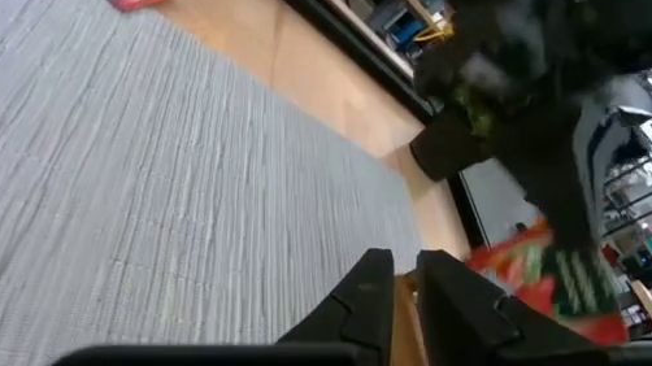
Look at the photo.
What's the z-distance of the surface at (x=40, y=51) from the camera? Roughly 21.7 centimeters.
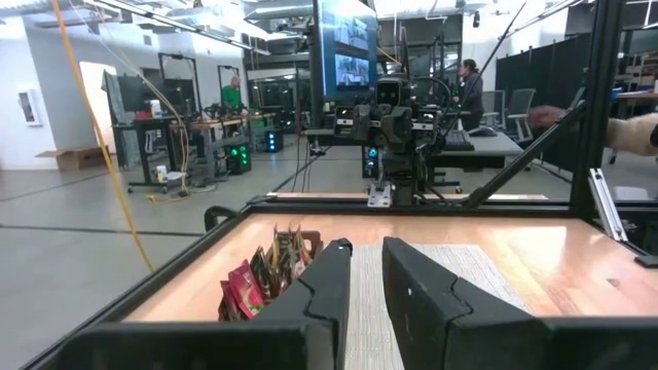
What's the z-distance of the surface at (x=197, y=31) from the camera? Roughly 503.7 centimeters.
